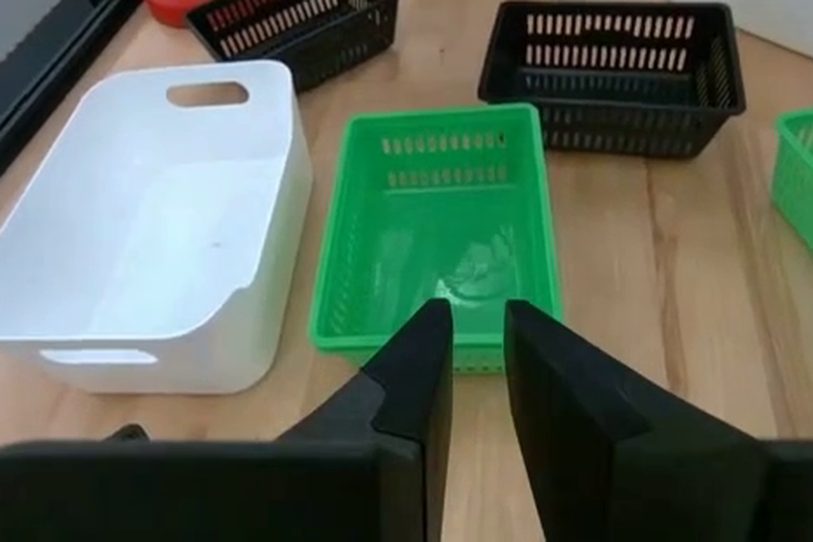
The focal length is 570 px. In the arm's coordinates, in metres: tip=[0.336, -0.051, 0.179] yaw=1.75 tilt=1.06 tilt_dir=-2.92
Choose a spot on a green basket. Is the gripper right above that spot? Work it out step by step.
Green basket: pixel (439, 233)
Where the gripper would land: below the picture
Error right in the picture ≈ -0.014 m
Error up in the picture ≈ 0.179 m
Picture right, in the arm's axes = (cos(yaw), sin(yaw)) = (cos(1.75), sin(1.75)) = (-0.178, 0.984)
Picture up, in the arm's axes = (-sin(yaw), cos(yaw)) = (-0.984, -0.178)
Move = error right × picture right + error up × picture up = -0.014 × (-0.178, 0.984) + 0.179 × (-0.984, -0.178) = (-0.174, -0.046) m
New position = tip + move = (0.336, -0.051) + (-0.174, -0.046) = (0.162, -0.097) m
Length of the move = √((-0.174)² + (-0.046)²) = 0.180 m
Lined up (within 0.02 m)? 0.180 ≥ 0.02, so no
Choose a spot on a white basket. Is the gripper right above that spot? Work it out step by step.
White basket: pixel (128, 285)
Where the gripper would land: below the picture
Error right in the picture ≈ -0.216 m
Error up in the picture ≈ 0.155 m
Picture right, in the arm's axes = (cos(yaw), sin(yaw)) = (cos(1.75), sin(1.75)) = (-0.178, 0.984)
Picture up, in the arm's axes = (-sin(yaw), cos(yaw)) = (-0.984, -0.178)
Move = error right × picture right + error up × picture up = -0.216 × (-0.178, 0.984) + 0.155 × (-0.984, -0.178) = (-0.114, -0.240) m
New position = tip + move = (0.336, -0.051) + (-0.114, -0.240) = (0.222, -0.291) m
Length of the move = √((-0.114)² + (-0.240)²) = 0.266 m
Lined up (within 0.02 m)? 0.266 ≥ 0.02, so no
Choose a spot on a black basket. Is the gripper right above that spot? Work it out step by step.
Black basket: pixel (621, 67)
Where the gripper would land: below the picture
Error right in the picture ≈ 0.129 m
Error up in the picture ≈ 0.318 m
Picture right, in the arm's axes = (cos(yaw), sin(yaw)) = (cos(1.75), sin(1.75)) = (-0.178, 0.984)
Picture up, in the arm's axes = (-sin(yaw), cos(yaw)) = (-0.984, -0.178)
Move = error right × picture right + error up × picture up = 0.129 × (-0.178, 0.984) + 0.318 × (-0.984, -0.178) = (-0.336, 0.070) m
New position = tip + move = (0.336, -0.051) + (-0.336, 0.070) = (0.000, 0.019) m
Length of the move = √((-0.336)² + 0.070²) = 0.343 m
Lined up (within 0.02 m)? 0.343 ≥ 0.02, so no
